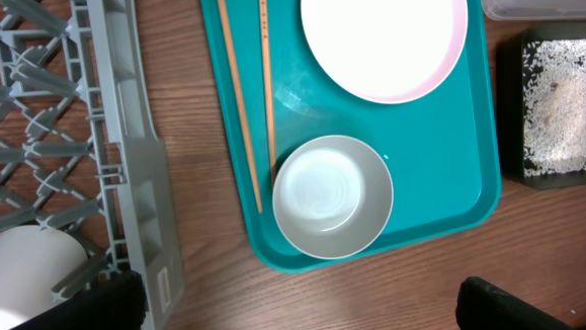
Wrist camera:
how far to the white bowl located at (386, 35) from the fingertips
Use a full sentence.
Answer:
From the end effector fingertips to the white bowl located at (386, 35) it is 0.33 m.
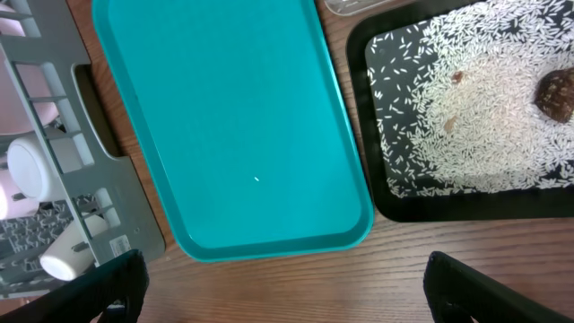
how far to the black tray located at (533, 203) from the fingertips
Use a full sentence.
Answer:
From the end effector fingertips to the black tray located at (533, 203) it is 0.27 m.
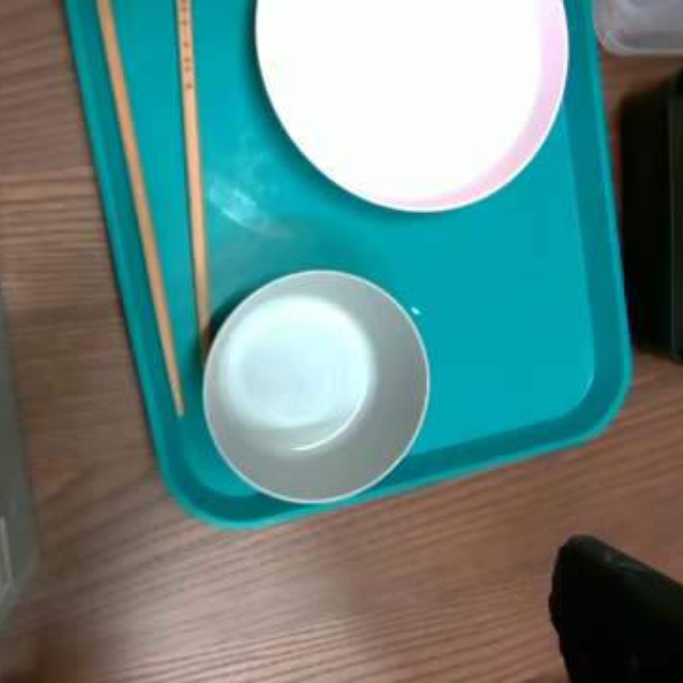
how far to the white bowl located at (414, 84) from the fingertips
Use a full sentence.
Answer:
From the end effector fingertips to the white bowl located at (414, 84) it is 0.33 m.
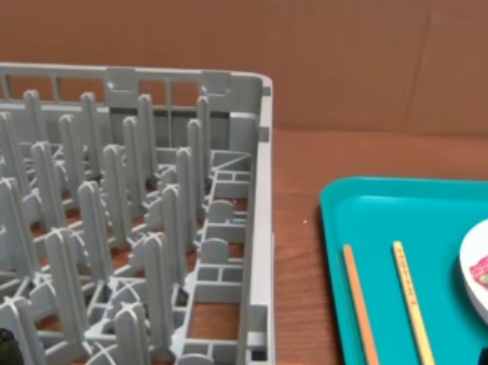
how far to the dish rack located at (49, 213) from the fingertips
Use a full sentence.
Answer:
From the end effector fingertips to the dish rack located at (49, 213) it is 0.32 m.
